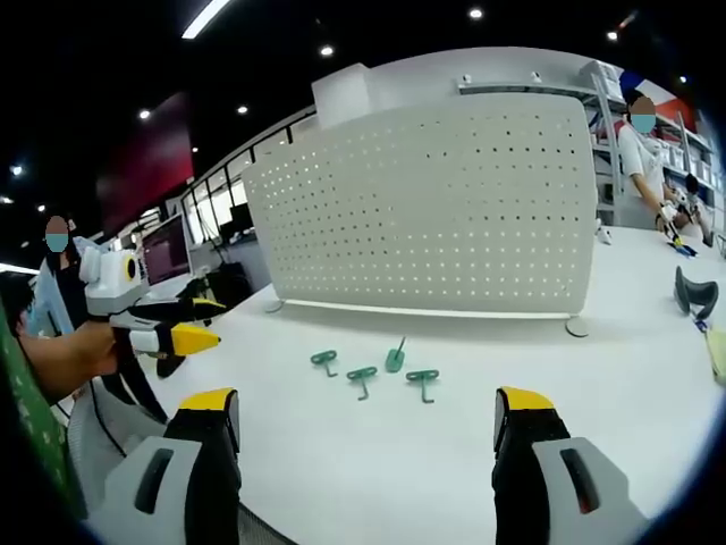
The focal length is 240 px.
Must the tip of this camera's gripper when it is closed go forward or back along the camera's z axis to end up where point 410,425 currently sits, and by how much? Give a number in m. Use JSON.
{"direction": "forward", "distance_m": 0.111}

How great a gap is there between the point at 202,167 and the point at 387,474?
6319 millimetres

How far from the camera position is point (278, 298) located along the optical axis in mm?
636

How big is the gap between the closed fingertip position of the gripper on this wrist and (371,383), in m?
0.209

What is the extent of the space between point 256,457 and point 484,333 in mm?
384

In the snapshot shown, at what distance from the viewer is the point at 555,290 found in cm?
31.2

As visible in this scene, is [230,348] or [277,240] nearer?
[230,348]

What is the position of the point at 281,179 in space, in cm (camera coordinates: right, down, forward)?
(-18.0, -21.5, 45.6)

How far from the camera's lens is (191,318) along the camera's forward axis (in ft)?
0.801

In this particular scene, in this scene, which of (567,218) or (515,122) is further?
(567,218)

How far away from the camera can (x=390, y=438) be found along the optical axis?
0.744 feet

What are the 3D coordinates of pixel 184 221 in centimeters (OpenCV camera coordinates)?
(-64.4, -20.9, 64.9)

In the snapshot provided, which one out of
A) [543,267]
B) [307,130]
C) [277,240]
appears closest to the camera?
[543,267]

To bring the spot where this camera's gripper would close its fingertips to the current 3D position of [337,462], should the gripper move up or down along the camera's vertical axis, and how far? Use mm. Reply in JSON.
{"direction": "down", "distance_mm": 143}

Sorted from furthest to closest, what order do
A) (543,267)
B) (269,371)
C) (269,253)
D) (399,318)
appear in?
1. (269,253)
2. (399,318)
3. (269,371)
4. (543,267)

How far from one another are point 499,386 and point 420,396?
10.6 centimetres

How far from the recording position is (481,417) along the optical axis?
0.221 m

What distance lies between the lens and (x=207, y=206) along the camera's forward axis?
496.6 centimetres

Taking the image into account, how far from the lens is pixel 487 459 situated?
0.558 ft

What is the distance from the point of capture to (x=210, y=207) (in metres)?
4.916

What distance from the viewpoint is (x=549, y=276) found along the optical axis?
30.9cm

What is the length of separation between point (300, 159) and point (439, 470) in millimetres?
531

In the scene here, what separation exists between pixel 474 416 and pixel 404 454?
0.092m

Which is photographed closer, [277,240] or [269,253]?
[277,240]

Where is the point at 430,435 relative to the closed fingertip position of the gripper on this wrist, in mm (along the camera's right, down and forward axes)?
(59, 115, 92)

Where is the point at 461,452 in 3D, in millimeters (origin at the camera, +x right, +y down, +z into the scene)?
(98, 178, 188)
